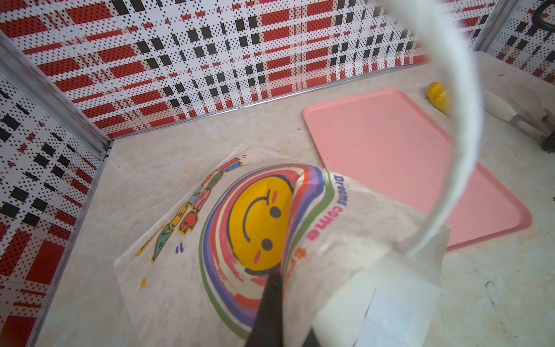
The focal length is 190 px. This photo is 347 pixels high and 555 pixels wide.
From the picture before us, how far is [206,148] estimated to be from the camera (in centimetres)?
46.6

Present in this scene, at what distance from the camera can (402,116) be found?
0.46 metres

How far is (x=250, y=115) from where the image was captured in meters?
0.53

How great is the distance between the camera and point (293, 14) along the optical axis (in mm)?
472

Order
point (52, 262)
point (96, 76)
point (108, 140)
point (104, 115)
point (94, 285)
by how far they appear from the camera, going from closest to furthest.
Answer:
point (94, 285), point (52, 262), point (96, 76), point (104, 115), point (108, 140)

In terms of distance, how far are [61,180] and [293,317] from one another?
0.61 m

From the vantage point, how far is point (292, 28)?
0.49m

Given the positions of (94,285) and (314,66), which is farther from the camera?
(314,66)

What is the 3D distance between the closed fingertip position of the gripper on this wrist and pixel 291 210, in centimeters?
3.7

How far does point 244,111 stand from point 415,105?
0.43 m

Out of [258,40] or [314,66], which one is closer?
[258,40]

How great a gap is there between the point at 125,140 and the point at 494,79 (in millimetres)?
993

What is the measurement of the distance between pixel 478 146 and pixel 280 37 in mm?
499

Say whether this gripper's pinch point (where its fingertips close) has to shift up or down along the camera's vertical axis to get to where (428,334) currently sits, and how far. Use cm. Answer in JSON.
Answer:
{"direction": "down", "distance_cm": 13.4}

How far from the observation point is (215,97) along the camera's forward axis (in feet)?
1.86

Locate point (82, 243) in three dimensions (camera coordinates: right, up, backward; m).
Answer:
(-0.360, -0.120, -0.351)

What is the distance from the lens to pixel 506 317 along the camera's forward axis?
0.784 ft

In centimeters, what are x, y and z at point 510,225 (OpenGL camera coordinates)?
(35.2, -7.7, -29.8)

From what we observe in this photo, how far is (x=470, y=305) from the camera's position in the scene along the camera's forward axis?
249 millimetres

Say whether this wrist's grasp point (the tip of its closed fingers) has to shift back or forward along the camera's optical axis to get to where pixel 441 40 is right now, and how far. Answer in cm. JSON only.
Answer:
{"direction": "back", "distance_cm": 3.2}

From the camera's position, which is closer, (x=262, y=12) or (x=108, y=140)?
(x=262, y=12)

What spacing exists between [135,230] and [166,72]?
0.36 meters

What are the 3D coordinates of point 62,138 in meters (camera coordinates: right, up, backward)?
(-0.508, 0.072, -0.450)

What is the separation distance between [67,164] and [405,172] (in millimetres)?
734

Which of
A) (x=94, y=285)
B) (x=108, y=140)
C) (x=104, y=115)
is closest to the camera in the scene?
(x=94, y=285)

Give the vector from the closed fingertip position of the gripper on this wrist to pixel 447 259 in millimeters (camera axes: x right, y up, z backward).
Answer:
(242, -67, -188)

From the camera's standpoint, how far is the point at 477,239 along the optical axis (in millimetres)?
291
